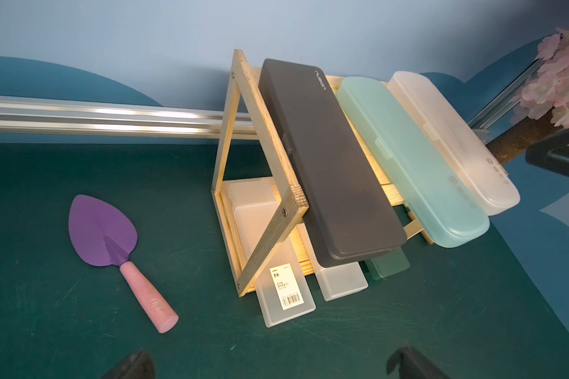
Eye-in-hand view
**Straight-line distance, gripper fingertips to the teal case at column 438, row 197? Tell me briefly.**
Estimated at 8.2 inches.

